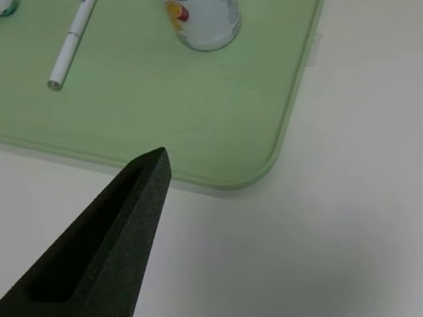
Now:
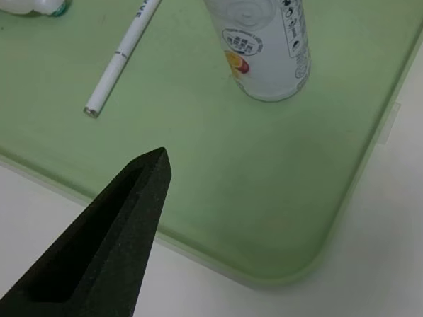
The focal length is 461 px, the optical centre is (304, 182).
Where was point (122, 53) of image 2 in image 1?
[74, 33]
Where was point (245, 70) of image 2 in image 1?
[185, 17]
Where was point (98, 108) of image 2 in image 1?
[60, 80]
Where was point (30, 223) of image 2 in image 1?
[13, 186]
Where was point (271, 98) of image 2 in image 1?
[211, 46]
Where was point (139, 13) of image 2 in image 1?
out of view
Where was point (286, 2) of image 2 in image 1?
out of view
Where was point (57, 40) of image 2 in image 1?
[11, 34]
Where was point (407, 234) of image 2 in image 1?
[344, 130]
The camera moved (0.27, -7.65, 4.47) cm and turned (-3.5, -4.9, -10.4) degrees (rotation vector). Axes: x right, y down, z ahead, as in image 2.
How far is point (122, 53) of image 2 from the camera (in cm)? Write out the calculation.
Same point in image 1: (74, 33)
Lens distortion: small
With the camera's turn undone = (74, 33) rotated by (3.5, 4.9, 10.4) degrees = (149, -28)
Shift in y = -28 - 53 = -81 px
Pixels from centre = -28 - 182 = -210 px
Depth = (focal length × move down - pixels from centre × move ahead) / shift = (461 × (-7.65) - (-210) × 4.47) / (-81) = (-3526.65 - (-938.7)) / (-81) = -2587.95 / (-81) = 31.9 cm
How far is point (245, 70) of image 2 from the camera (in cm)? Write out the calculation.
Same point in image 1: (185, 17)
Lens distortion: small
With the camera's turn undone = (185, 17) rotated by (3.5, 4.9, 10.4) degrees = (258, -28)
Shift in y = -28 - 70 = -98 px
Pixels from centre = -28 - 182 = -210 px
Depth = (focal length × move down - pixels from centre × move ahead) / shift = (461 × (-7.65) - (-210) × 4.47) / (-98) = (-3526.65 - (-938.7)) / (-98) = -2587.95 / (-98) = 26.4 cm
